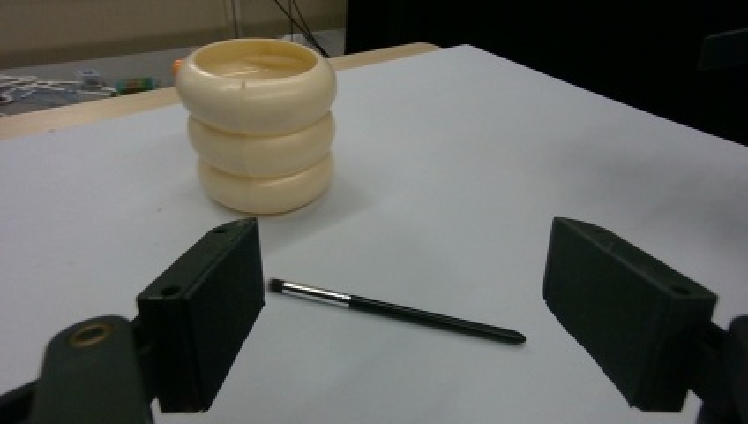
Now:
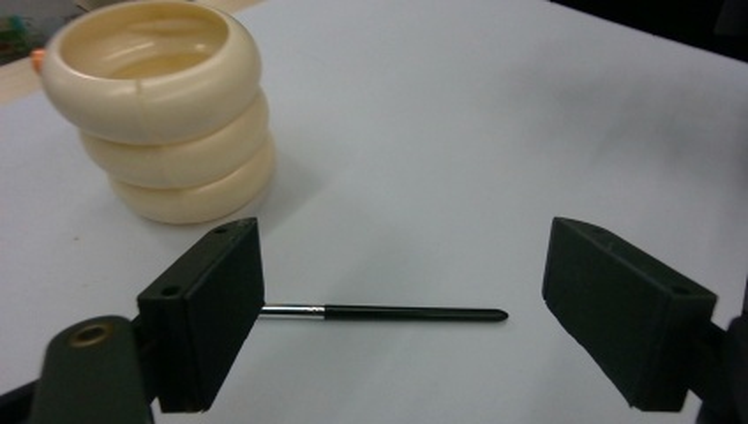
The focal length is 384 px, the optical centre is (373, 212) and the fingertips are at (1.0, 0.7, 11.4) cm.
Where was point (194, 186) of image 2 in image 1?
[263, 178]
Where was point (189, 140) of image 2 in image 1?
[269, 135]
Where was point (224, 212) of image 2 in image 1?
[281, 210]
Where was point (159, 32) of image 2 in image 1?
[264, 64]
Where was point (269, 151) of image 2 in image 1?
[328, 166]
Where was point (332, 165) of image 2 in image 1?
[381, 189]
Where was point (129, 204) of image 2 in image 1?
[207, 187]
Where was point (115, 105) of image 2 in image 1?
[223, 96]
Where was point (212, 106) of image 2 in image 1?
[292, 110]
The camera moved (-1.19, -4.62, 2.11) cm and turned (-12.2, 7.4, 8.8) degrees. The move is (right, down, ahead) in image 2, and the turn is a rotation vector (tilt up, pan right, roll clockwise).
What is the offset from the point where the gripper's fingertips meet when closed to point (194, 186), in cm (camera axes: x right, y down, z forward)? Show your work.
Match in image 1: (263, 178)
Lens distortion: small
With the camera's turn undone = (263, 178) rotated by (12.2, -7.4, -8.8) degrees = (190, 112)
Shift in y = 112 − 186 = -74 px
Pixels from centre = 112 − 212 = -100 px
Depth = (focal length × move down − pixels from centre × move ahead) / shift = (384 × (-4.62) − (-100) × 2.11) / (-74) = (-1774.08 − (-211)) / (-74) = -1563.08 / (-74) = 21.1 cm
Right of the camera = (x − centre x) × depth / focal length = (194 − 373) × 21.1 / 384 = -9.8 cm
Down from the camera = (y − centre y) × depth / focal length = (186 − 212) × 21.1 / 384 = -1.4 cm
From the fingertips = (right, down, depth) − fingertips = (-9.8, -1.4, 21.1) − (1.0, 0.7, 11.4) = (-10.8, -2.1, 9.7) cm
Between the fingers? no
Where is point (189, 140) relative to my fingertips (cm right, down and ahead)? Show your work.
Match in image 1: (269, 135)
Lens distortion: small
With the camera's turn undone = (269, 135) rotated by (12.2, -7.4, -8.8) degrees = (186, 62)
Shift in y = 62 − 140 = -78 px
Pixels from centre = 62 − 212 = -150 px
Depth = (focal length × move down − pixels from centre × move ahead) / shift = (384 × (-4.62) − (-150) × 2.11) / (-78) = (-1774.08 − (-316.5)) / (-78) = -1457.58 / (-78) = 18.7 cm
Right of the camera = (x − centre x) × depth / focal length = (189 − 373) × 18.7 / 384 = -9.0 cm
Down from the camera = (y − centre y) × depth / focal length = (140 − 212) × 18.7 / 384 = -3.5 cm
From the fingertips = (right, down, depth) − fingertips = (-9.0, -3.5, 18.7) − (1.0, 0.7, 11.4) = (-10.0, -4.2, 7.3) cm
Between the fingers? no
